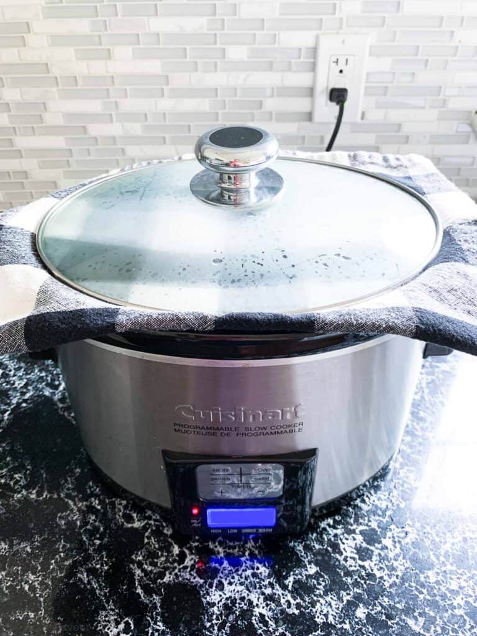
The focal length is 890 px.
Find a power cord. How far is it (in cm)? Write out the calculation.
Position in the image: (340, 102)
Edges: (328, 152), (341, 88)
Span in the image = √((341 − 328)² + (152 − 88)²) = 65 px
Actual span ≈ 8.5 cm
Distance from the camera = focal length × actual span / span in the image = 890 × 8.5 / 65 = 116.4 cm
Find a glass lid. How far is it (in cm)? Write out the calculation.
Position in the image: (237, 232)
Edges: (36, 238), (438, 232)
Span in the image = √((438 − 36)² + (238 − 232)²) = 402 px
Actual span ≈ 33.9 cm
Distance from the camera = focal length × actual span / span in the image = 890 × 33.9 / 402 = 75.1 cm
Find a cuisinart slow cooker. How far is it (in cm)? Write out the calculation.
Position in the image: (238, 381)
Edges: (238, 127), (241, 533)
Span in the image = √((241 − 238)² + (533 − 127)²) = 406 px
Actual span ≈ 33.0 cm
Distance from the camera = focal length × actual span / span in the image = 890 × 33.0 / 406 = 72.3 cm
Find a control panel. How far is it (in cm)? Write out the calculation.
Position in the image: (240, 493)
Edges: (170, 493), (312, 492)
Span in the image = √((312 − 170)² + (493 − 492)²) = 142 px
Actual span ≈ 11.5 cm
Distance from the camera = focal length × actual span / span in the image = 890 × 11.5 / 142 = 72.1 cm
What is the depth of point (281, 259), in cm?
71.6
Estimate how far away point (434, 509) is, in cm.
79.2
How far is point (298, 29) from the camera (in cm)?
112.2
